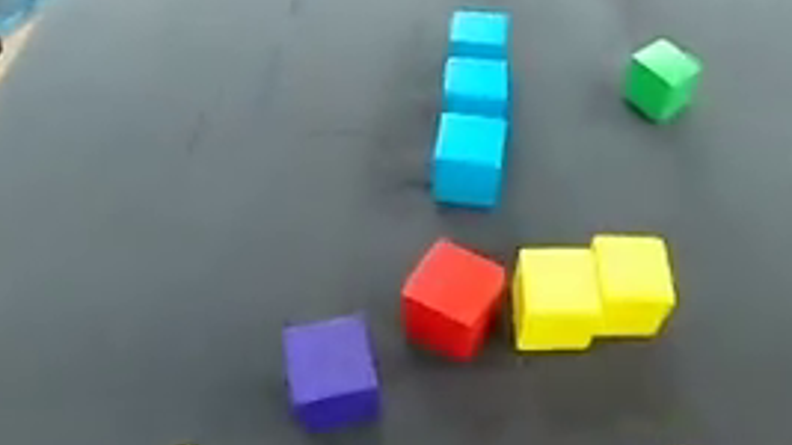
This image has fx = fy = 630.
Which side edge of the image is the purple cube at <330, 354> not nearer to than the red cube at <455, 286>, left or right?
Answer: Right.
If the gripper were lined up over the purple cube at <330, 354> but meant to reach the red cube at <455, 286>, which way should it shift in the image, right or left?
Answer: Right.
